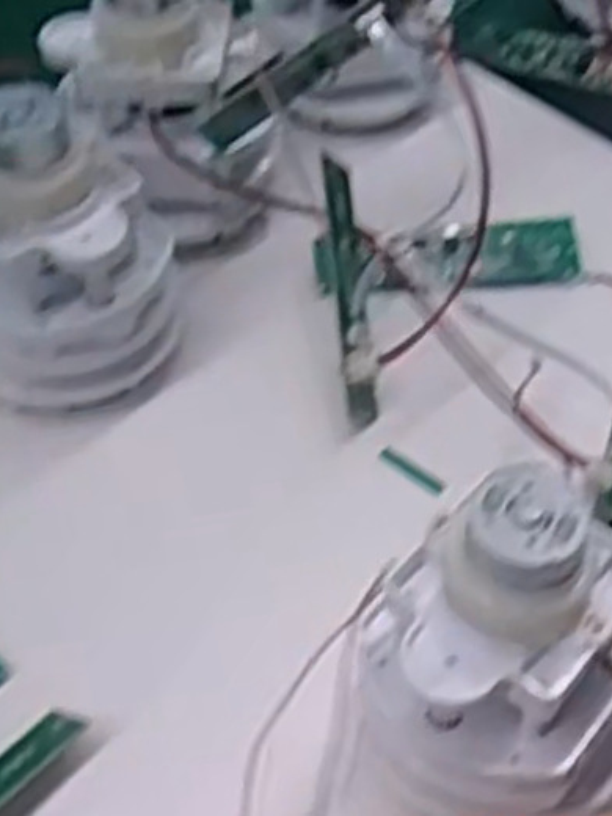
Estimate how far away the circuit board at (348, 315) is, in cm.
37.0
